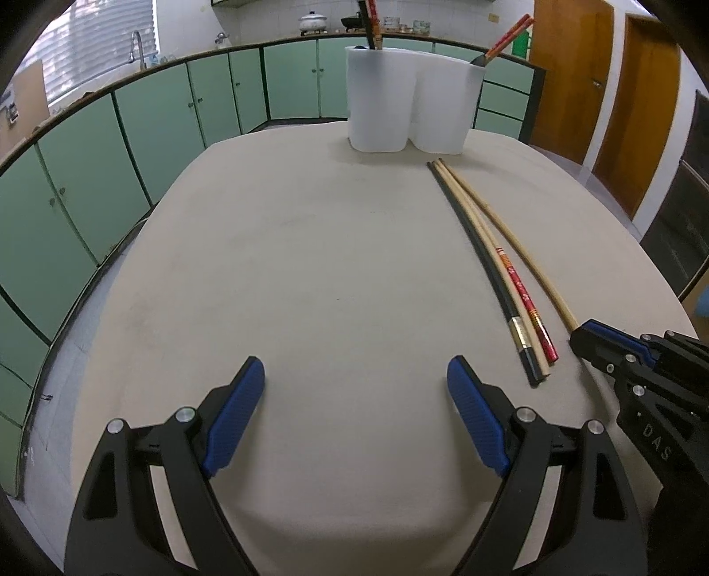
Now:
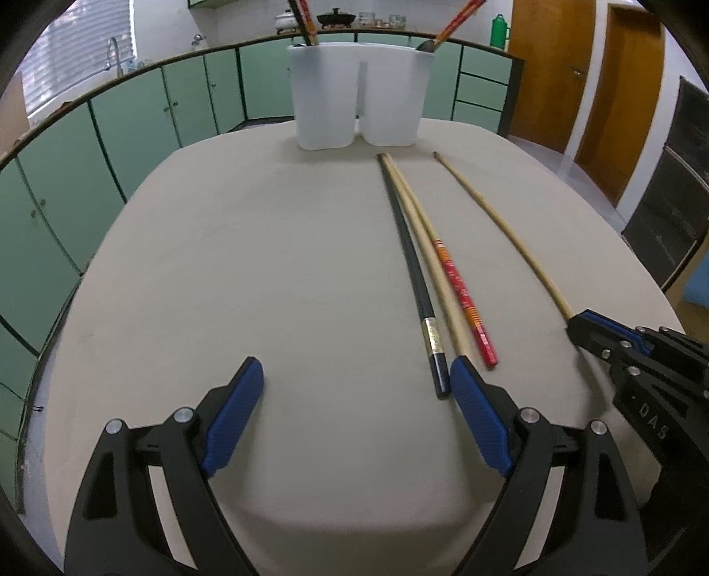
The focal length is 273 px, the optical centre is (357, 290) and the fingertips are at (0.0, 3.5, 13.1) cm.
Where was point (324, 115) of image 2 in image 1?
[381, 119]
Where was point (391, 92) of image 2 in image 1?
[444, 101]
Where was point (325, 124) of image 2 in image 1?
[382, 128]
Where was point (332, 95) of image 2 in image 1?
[390, 100]
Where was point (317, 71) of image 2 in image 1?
[378, 74]
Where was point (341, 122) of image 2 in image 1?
[397, 126]
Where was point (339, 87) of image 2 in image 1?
[397, 93]
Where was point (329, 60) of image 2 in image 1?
[390, 64]
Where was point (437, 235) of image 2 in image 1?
[498, 243]
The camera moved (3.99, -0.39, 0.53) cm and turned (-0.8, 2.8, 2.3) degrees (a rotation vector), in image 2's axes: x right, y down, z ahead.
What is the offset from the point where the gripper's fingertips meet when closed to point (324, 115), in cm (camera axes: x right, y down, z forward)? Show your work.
Same point in image 1: (381, 119)
Lens distortion: too large to triangulate
Depth ≈ 24.0 cm
Right of the camera ≈ -3.4 cm
Down from the camera ≈ -18.2 cm
Offset = (right, down, depth) - fingertips = (-3.4, -18.2, 24.0) - (0.0, 3.5, 13.1) = (-3.4, -21.7, 10.9) cm
Would closing now pinch that exact spot? no
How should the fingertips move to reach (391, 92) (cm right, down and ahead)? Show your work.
Same point in image 1: (444, 101)
Lens distortion: too large to triangulate
Depth ≈ 22.8 cm
Right of the camera ≈ 3.5 cm
Down from the camera ≈ -20.7 cm
Offset = (right, down, depth) - fingertips = (3.5, -20.7, 22.8) - (0.0, 3.5, 13.1) = (3.5, -24.2, 9.7) cm
Would closing now pinch that exact spot? no
